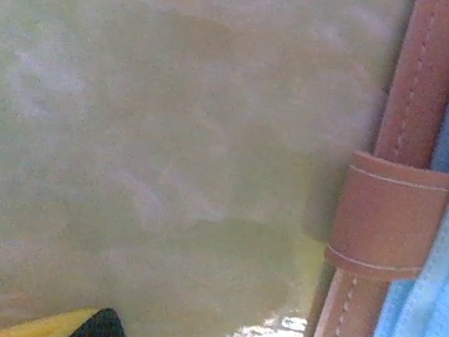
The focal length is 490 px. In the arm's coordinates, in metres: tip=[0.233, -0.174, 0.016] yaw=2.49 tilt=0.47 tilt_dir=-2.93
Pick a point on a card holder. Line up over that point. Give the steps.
Card holder: at (393, 227)
Going straight down, the gripper lands at: (290, 290)
Offset right in the picture ~ 0.016 m
Offset up in the picture ~ 0.016 m
Picture right, in the arm's axes = (cos(yaw), sin(yaw)) = (cos(2.49), sin(2.49)) = (-0.795, 0.606)
Picture up, in the arm's axes = (-sin(yaw), cos(yaw)) = (-0.606, -0.795)
Move = offset right * picture right + offset up * picture up = 0.016 * (-0.795, 0.606) + 0.016 * (-0.606, -0.795) = (-0.022, -0.003) m
Target = tip + move = (0.233, -0.174) + (-0.022, -0.003) = (0.211, -0.177) m
Length of the move = sqrt((-0.022)**2 + (-0.003)**2) = 0.022 m
Lined up before moving (within 0.02 m)? 0.022 >= 0.02, so no
